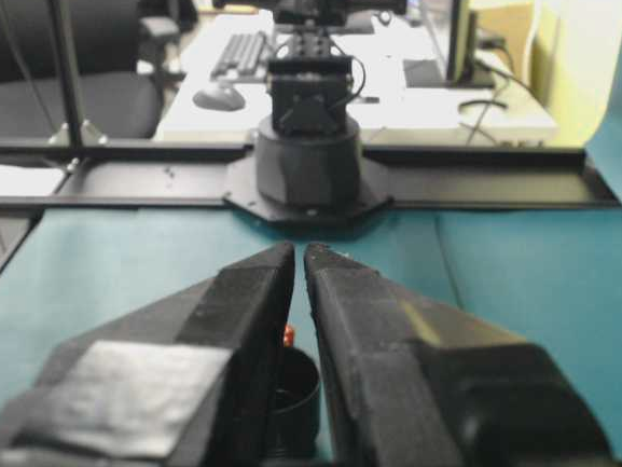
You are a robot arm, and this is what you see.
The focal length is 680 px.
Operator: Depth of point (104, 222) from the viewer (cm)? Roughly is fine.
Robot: 83
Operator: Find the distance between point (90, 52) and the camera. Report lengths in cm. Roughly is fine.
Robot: 188
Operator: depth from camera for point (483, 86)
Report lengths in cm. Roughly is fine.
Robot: 141
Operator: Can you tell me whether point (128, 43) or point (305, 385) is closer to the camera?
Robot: point (305, 385)
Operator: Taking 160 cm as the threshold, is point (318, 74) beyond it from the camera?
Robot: No
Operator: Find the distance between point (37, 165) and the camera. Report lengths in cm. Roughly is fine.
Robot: 104
